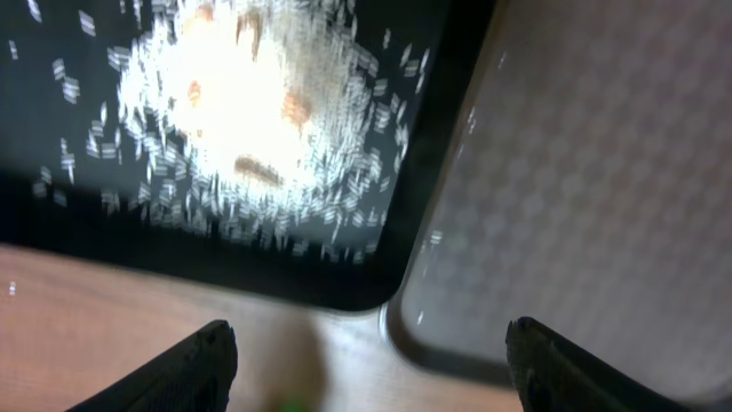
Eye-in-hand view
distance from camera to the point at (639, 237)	22.9 cm
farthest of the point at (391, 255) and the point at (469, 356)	the point at (469, 356)
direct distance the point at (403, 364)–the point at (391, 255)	9.4 cm
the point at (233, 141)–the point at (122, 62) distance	6.4 cm
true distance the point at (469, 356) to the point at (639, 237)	13.2 cm
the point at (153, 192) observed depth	20.4 cm
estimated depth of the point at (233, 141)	19.3 cm
